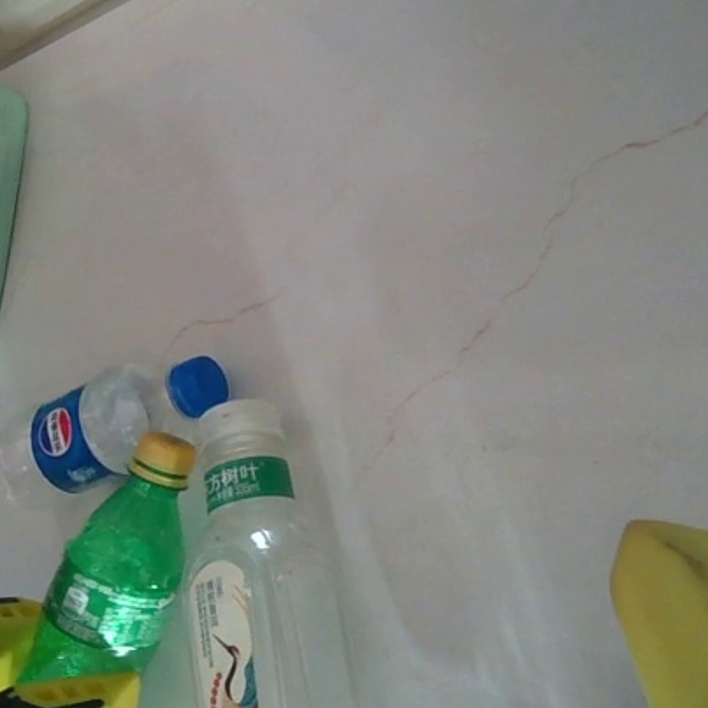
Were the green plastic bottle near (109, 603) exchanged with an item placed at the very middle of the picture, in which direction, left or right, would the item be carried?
left

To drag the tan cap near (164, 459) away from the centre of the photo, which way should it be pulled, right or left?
left

